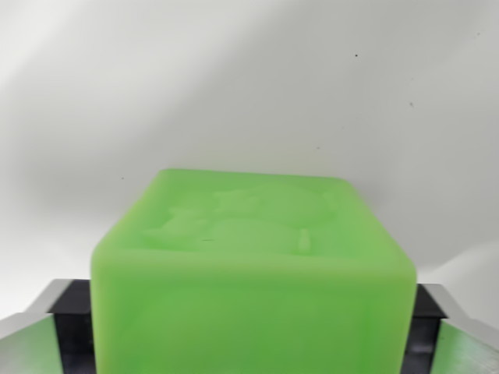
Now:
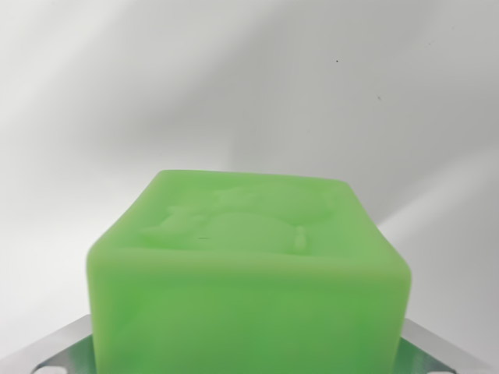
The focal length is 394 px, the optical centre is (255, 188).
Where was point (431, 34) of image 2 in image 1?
[485, 20]
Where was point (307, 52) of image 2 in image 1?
[318, 44]
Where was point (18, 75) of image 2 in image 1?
out of view
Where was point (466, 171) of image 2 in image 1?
out of view
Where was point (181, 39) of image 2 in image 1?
[148, 27]
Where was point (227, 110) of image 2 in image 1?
[212, 122]
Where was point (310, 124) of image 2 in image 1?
[322, 140]
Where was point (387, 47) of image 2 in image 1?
[427, 37]
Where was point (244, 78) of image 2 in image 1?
[234, 79]
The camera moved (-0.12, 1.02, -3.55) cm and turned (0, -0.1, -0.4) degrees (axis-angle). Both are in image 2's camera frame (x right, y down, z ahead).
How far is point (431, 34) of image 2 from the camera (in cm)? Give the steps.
In image 1: (485, 20)
Lens distortion: small
Without the rotation = (485, 20) rotated by (0, 0.1, 0.4) degrees = (487, 21)
Parallax in x = 487 - 431 = 56 px
Pixels from centre = 487 - 255 = 232 px
Depth = (focal length × move right - pixels from centre × move ahead) / parallax = (394 × (-0.12) - 232 × (-3.55)) / 56 = (-47.28 - (-823.6)) / 56 = 776.32 / 56 = 13.9 cm
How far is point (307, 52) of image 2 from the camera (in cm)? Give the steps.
In image 1: (318, 44)
Lens distortion: small
Without the rotation = (318, 44) rotated by (0, 0.1, 0.4) degrees = (320, 44)
Parallax in x = 320 - 307 = 13 px
Pixels from centre = 320 - 255 = 65 px
Depth = (focal length × move right - pixels from centre × move ahead) / parallax = (394 × (-0.12) - 65 × (-3.55)) / 13 = (-47.28 - (-230.75)) / 13 = 183.47 / 13 = 14.1 cm
